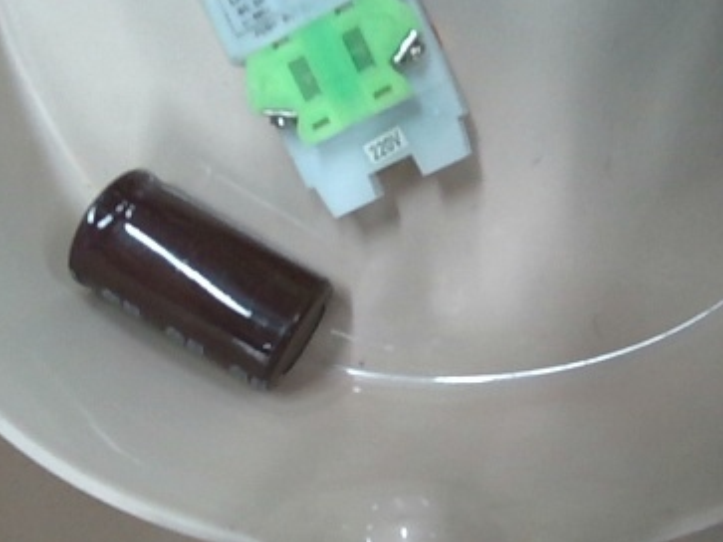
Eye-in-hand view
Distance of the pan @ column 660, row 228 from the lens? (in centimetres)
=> Approximately 18.9 cm.
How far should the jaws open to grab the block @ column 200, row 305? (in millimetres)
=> Approximately 30 mm.
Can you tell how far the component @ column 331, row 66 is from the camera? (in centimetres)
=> Approximately 17.1 cm.
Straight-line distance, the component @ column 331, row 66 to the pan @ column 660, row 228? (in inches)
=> Approximately 3.4 in.
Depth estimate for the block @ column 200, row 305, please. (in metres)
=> Approximately 0.177 m.
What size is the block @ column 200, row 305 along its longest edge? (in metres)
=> Approximately 0.057 m.
